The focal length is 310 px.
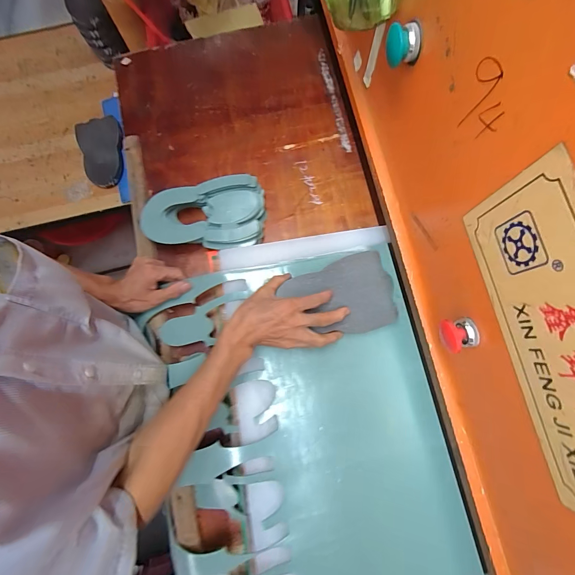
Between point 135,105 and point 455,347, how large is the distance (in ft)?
2.40

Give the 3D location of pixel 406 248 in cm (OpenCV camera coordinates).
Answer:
(17.1, -5.6, 45.4)

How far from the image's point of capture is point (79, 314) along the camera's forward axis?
0.35m

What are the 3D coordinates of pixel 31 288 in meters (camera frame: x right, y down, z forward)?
(-0.236, 0.001, 0.290)

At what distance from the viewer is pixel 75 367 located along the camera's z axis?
31.8 cm

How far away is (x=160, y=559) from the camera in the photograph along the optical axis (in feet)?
3.88

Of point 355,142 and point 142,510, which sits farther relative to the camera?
point 355,142

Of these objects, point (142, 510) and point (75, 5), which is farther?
point (75, 5)

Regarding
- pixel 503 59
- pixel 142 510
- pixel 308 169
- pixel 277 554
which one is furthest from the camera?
pixel 308 169

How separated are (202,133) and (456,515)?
2.593ft

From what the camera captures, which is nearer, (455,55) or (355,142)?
(455,55)

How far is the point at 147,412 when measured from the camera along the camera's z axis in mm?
460

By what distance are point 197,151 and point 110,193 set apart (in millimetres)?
369

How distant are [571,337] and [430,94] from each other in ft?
0.91

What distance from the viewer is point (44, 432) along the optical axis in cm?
26.4

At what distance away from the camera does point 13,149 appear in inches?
33.68

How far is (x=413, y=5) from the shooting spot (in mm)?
326

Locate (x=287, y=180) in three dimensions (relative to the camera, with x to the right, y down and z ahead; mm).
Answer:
(0, -210, 615)

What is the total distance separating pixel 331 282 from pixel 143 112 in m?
0.52

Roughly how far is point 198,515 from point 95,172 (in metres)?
0.83

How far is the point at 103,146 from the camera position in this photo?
0.83 meters

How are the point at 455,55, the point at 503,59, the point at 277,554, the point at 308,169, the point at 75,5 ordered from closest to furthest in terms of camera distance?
the point at 503,59 < the point at 455,55 < the point at 277,554 < the point at 308,169 < the point at 75,5

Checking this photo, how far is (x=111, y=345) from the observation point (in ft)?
1.35
